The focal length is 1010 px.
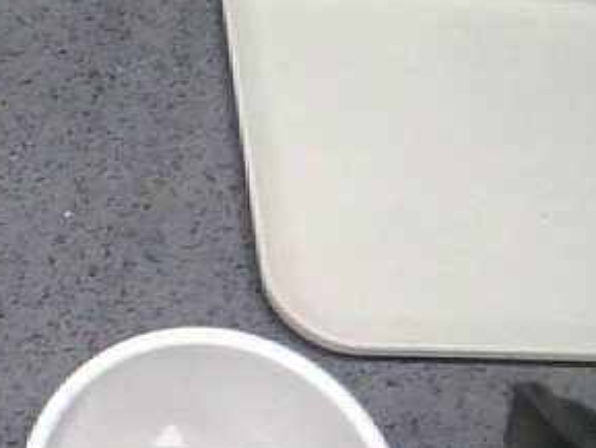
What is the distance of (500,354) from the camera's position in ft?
1.26

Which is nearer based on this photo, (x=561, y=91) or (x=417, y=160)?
(x=417, y=160)

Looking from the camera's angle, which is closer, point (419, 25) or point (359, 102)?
point (359, 102)

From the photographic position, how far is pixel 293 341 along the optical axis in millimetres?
374

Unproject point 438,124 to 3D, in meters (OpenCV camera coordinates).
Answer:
(0.062, -0.044, 0.459)

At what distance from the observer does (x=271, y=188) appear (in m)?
0.41

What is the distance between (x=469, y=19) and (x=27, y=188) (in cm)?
24.0

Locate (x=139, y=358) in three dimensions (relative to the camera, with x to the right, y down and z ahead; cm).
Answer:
(-4.1, 3.5, 26.0)

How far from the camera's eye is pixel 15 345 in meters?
0.34

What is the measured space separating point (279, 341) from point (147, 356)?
0.12 m

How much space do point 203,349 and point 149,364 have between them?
0.049 ft

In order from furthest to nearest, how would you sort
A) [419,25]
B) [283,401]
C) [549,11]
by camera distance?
[549,11]
[419,25]
[283,401]

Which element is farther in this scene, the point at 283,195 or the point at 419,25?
the point at 419,25

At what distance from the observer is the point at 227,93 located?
1.431 feet

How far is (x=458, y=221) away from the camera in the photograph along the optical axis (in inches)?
16.85

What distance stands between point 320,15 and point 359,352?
0.18 meters

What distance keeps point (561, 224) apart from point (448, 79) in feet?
0.28

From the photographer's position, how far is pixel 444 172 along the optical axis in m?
0.44

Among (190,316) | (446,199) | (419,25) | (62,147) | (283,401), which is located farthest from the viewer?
(419,25)

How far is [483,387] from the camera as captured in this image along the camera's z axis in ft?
1.26

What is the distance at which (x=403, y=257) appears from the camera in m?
0.41

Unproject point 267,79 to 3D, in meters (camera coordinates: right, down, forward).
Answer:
(-0.014, -0.063, 0.445)

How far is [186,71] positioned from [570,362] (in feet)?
0.64
